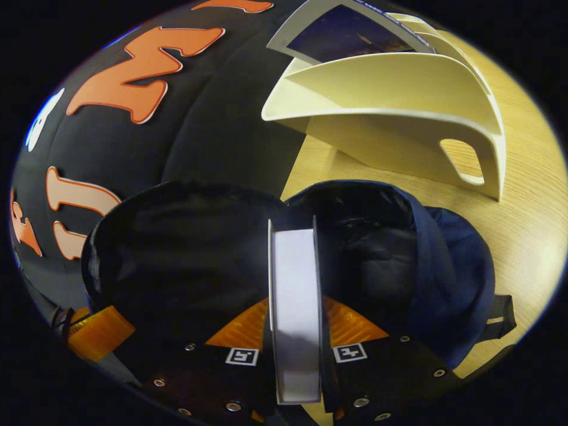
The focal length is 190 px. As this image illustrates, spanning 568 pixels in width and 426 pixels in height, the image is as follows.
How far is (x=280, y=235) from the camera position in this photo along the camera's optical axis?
0.14m

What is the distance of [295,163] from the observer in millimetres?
485

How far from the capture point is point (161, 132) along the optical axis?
0.29 m

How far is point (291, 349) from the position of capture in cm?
8.8

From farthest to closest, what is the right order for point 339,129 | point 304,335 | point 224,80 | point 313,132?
1. point 224,80
2. point 313,132
3. point 339,129
4. point 304,335

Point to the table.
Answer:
[528,196]

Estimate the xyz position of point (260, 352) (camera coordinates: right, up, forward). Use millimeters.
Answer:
(-12, -73, 65)

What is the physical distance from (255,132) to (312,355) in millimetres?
451

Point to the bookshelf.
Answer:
(393, 106)

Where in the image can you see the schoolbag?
[440,267]

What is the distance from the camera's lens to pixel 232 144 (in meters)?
0.39

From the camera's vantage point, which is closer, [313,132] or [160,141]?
[313,132]

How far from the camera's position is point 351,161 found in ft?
1.05

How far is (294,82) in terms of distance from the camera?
187mm

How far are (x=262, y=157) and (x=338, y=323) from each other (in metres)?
0.43

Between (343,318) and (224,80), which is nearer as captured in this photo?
(343,318)

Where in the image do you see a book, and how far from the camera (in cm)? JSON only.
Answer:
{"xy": [291, 267], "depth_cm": 12.3}

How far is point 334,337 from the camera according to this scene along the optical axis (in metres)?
0.08

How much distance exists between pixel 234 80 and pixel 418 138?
400 millimetres

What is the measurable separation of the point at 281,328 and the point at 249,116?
0.43 m

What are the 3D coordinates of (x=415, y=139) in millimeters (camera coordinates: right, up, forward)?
(93, 61, 102)
